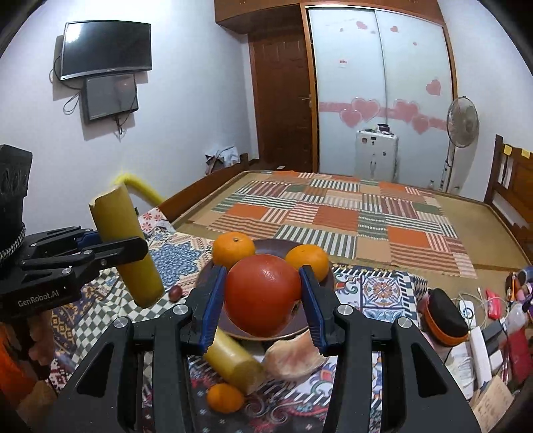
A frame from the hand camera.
The depth at the patterned cloth is 25.6 centimetres.
To fit around the red tomato, the fingers should spread 4.0 centimetres.
